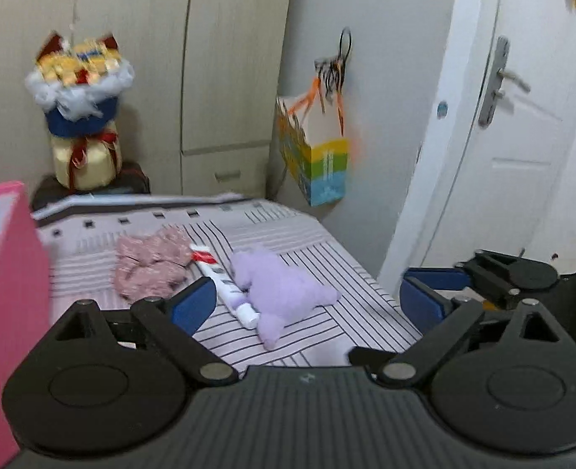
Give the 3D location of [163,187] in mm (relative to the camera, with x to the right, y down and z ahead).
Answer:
(-440, -157, 1027)

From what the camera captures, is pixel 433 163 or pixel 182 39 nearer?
pixel 433 163

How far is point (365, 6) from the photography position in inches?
24.04

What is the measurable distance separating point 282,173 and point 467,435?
1.184 metres

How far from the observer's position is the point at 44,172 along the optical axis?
0.743 meters

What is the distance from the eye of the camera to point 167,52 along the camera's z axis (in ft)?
2.534

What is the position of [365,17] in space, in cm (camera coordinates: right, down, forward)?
(18.8, -53.8, 62.4)

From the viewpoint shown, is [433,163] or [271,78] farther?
[271,78]

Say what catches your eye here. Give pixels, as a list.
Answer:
- pink box [6,305]

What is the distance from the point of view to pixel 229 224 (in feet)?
1.451

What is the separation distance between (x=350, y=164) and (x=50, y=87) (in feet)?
2.453

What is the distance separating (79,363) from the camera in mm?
55

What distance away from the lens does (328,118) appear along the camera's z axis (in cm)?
73.5

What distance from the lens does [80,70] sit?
49.1 centimetres

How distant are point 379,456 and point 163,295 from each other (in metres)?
0.270

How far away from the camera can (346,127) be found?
0.755 metres

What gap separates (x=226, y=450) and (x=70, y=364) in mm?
43

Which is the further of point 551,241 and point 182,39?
point 551,241
